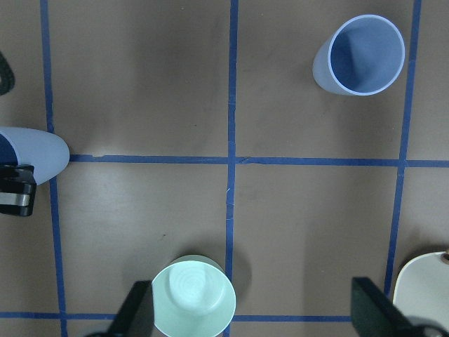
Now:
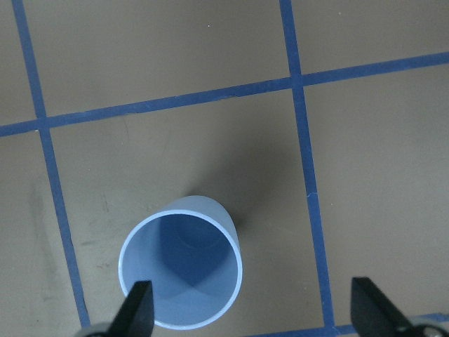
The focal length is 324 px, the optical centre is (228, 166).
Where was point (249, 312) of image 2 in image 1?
[350, 140]
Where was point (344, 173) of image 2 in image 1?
[436, 49]
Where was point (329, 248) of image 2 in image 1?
[414, 102]
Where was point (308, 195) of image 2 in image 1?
[409, 61]
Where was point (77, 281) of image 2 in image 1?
[232, 98]
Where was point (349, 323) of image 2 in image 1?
[416, 159]
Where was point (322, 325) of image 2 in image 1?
[397, 157]
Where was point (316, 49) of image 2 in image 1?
out of view
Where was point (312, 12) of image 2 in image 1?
out of view
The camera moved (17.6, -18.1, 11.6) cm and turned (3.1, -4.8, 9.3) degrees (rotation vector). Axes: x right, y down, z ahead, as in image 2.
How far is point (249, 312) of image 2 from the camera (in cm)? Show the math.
Same point in image 1: (350, 140)
Lens distortion: small
Corrected for the turn = (350, 140) rotated by (-3.1, 4.8, -9.3) degrees = (377, 135)
Disparity in y = 135 − 312 = -177 px
Pixels from centre = 135 − 166 = -31 px
Depth = (focal length × move down − pixels from centre × move ahead) ÷ disparity = (324 × (-18.1) − (-31) × 11.6) ÷ (-177) = (-5864.4 − (-359.6)) ÷ (-177) = -5504.8 ÷ (-177) = 31.1 cm
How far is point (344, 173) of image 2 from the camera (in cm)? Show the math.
Same point in image 1: (436, 49)
Lens distortion: small
Corrected for the turn = (436, 49) rotated by (-3.1, 4.8, -9.3) degrees = (450, 27)
Disparity in y = 27 − 173 = -146 px
Pixels from centre = 27 − 166 = -139 px
Depth = (focal length × move down − pixels from centre × move ahead) ÷ disparity = (324 × (-18.1) − (-139) × 11.6) ÷ (-146) = (-5864.4 − (-1612.4)) ÷ (-146) = -4252 ÷ (-146) = 29.1 cm
